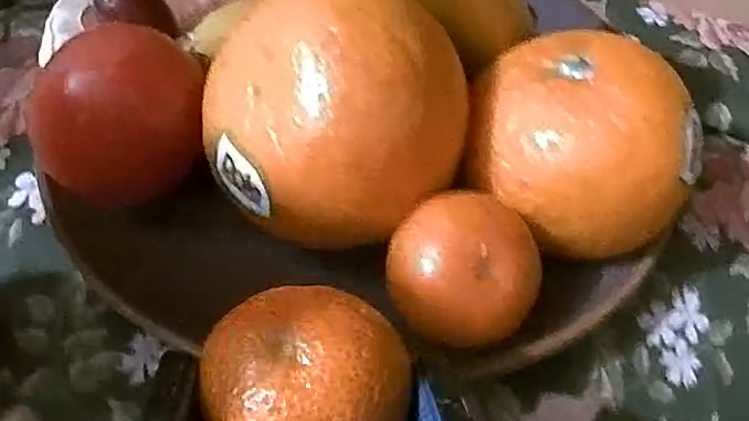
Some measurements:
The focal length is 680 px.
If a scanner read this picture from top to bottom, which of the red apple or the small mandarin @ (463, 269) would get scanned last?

the small mandarin

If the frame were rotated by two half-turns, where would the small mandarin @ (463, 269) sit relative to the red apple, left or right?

right

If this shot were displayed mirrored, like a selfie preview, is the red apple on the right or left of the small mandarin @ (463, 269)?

right

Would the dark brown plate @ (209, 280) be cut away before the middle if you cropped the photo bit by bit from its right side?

no

